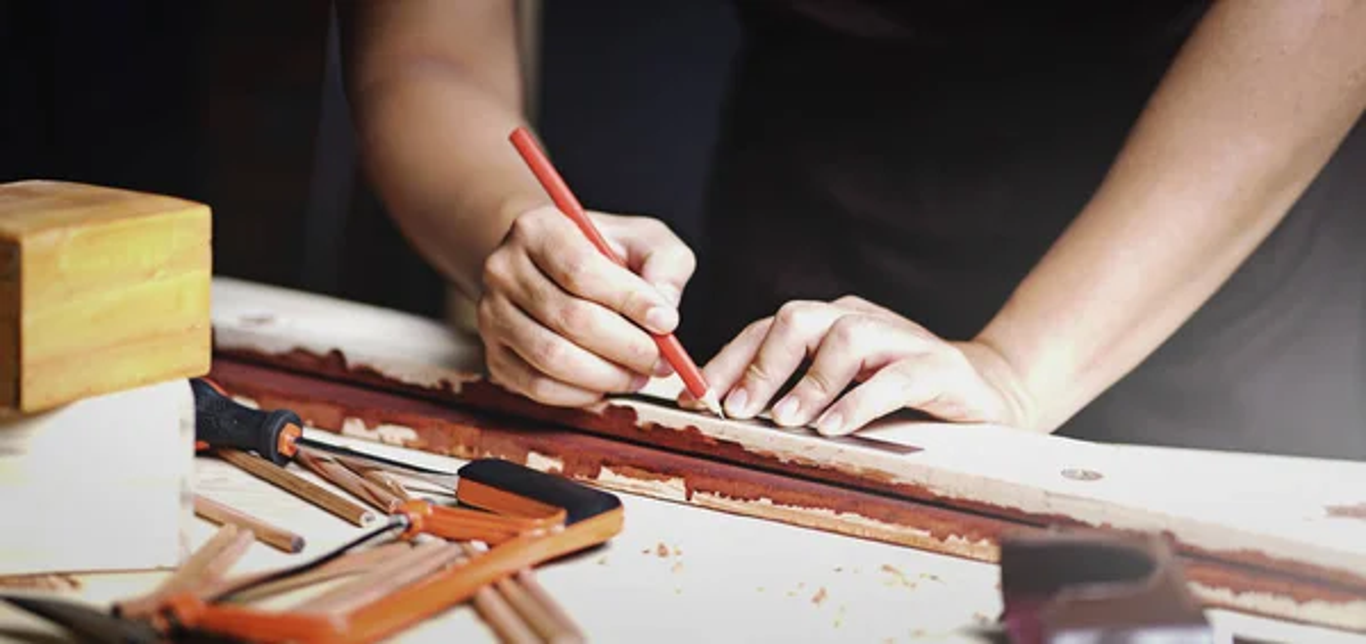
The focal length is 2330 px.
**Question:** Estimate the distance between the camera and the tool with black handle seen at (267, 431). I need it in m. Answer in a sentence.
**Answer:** Along the camera's viewing axis, the tool with black handle seen at (267, 431) is 1.131 m out.

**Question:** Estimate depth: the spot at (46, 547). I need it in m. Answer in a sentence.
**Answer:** The distance between the lens and the spot at (46, 547) is 1.018 m.

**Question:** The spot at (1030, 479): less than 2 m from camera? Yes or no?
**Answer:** yes

